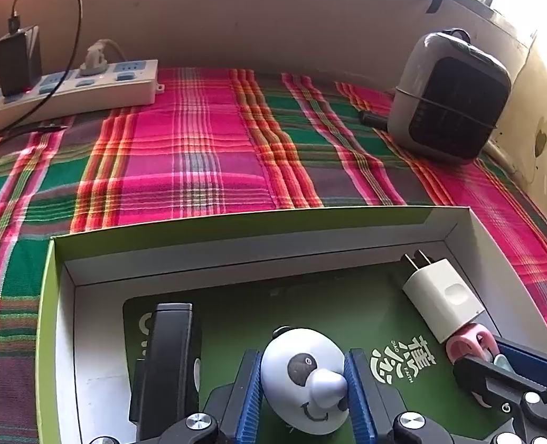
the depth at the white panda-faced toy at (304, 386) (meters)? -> Roughly 0.100 meters
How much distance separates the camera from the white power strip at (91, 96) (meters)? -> Roughly 0.256 meters
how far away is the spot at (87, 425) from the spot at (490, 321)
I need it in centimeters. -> Roughly 23.0 centimeters
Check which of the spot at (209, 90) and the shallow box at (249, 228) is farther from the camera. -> The spot at (209, 90)
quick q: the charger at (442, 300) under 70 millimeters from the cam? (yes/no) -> No
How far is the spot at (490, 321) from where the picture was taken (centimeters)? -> Roughly 16.9 centimeters
